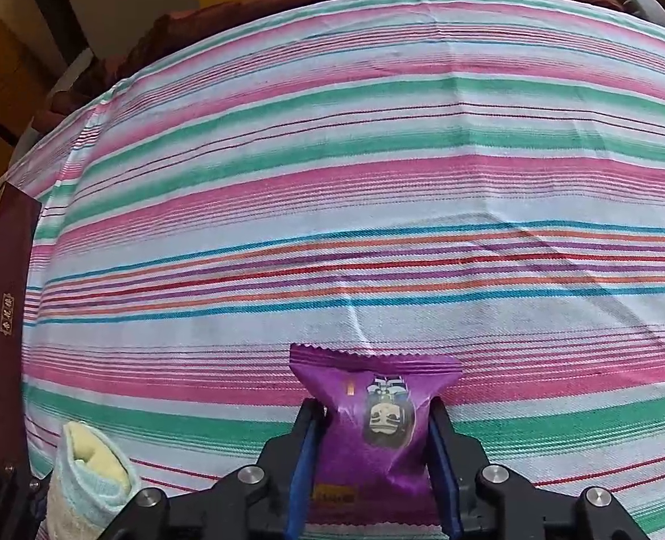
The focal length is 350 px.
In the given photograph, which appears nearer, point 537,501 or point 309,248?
point 537,501

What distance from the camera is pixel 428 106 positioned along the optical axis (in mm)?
166

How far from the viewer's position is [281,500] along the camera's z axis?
0.07 metres

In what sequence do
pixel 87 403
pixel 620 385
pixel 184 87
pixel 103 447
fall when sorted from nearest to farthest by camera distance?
pixel 620 385, pixel 103 447, pixel 87 403, pixel 184 87

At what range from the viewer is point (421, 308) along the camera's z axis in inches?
5.00

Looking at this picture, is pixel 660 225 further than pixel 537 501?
Yes

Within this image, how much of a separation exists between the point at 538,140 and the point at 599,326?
9.5 centimetres

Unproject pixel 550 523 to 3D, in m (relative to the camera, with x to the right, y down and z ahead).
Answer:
(0.048, 0.055, 0.051)

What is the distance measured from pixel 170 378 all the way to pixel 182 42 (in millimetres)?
342

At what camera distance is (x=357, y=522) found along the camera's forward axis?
0.10m

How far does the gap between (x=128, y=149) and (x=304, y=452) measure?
0.844ft

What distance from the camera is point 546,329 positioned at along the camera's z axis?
11.0 centimetres

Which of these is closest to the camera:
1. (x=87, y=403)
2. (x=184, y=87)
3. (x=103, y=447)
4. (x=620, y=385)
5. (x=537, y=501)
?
(x=537, y=501)

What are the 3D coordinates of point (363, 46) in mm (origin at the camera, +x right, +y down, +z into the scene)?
(16, -154, 203)

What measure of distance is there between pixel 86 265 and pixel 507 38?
12.51 inches

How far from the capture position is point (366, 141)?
0.17 m

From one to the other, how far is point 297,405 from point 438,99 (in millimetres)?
164

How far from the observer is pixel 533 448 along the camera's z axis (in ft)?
0.31

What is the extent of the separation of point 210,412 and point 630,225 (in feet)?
0.67

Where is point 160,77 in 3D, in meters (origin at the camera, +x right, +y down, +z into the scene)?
(-0.168, -0.189, 0.271)

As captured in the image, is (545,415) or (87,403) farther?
(87,403)

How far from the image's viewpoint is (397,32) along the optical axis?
20.3 cm

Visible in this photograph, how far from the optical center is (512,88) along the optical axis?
16.0cm
